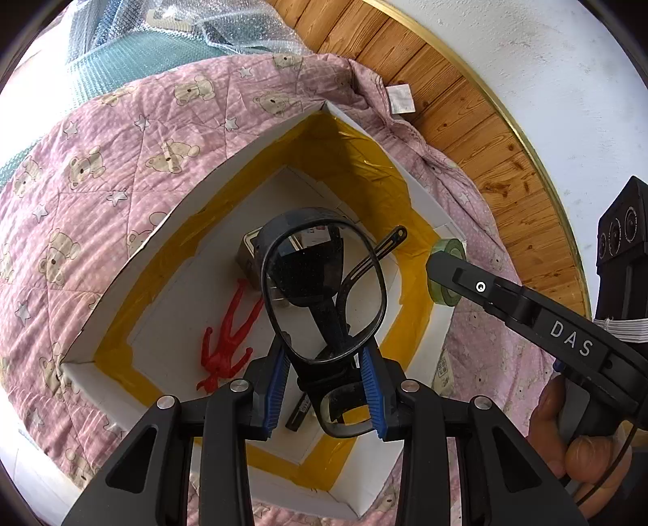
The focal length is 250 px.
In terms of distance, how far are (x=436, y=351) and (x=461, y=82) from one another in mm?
469

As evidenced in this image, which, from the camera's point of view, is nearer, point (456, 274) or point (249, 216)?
point (456, 274)

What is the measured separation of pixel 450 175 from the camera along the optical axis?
44.6cm

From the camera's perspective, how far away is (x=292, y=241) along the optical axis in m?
0.099

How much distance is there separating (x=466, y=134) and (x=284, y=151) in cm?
38.5

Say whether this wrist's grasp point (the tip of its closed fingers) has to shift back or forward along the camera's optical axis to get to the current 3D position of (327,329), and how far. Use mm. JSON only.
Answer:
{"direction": "back", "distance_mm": 19}

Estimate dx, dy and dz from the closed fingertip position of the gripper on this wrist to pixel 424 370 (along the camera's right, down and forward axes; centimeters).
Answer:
(8.5, 4.6, 5.5)

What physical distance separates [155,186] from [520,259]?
0.737 m

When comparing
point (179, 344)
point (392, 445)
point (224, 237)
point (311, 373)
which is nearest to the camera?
point (311, 373)

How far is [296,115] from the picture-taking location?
0.187 meters

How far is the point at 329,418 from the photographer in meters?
0.126

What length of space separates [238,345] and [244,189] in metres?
0.152

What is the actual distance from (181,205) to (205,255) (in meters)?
0.111

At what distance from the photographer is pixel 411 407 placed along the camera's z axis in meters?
0.068

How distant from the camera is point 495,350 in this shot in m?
0.441

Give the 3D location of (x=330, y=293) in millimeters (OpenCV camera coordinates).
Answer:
(3, 8, 107)

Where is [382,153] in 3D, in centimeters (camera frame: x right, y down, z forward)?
(6.1, -12.3, 22.8)

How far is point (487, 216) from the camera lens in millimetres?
456

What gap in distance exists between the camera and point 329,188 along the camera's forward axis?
0.307 meters

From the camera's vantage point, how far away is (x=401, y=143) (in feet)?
1.458

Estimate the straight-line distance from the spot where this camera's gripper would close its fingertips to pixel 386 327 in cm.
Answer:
17.9

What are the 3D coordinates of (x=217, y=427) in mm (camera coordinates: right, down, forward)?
(-30, 44, 57)

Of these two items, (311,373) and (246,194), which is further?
(246,194)

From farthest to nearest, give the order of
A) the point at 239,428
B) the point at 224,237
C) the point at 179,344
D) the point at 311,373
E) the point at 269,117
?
the point at 269,117 > the point at 224,237 > the point at 179,344 > the point at 311,373 > the point at 239,428

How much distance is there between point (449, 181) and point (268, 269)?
1.635 feet

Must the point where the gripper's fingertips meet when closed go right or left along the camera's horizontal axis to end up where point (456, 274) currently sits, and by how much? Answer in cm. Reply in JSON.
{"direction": "right", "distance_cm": 7.5}

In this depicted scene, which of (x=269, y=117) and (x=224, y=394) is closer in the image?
(x=224, y=394)
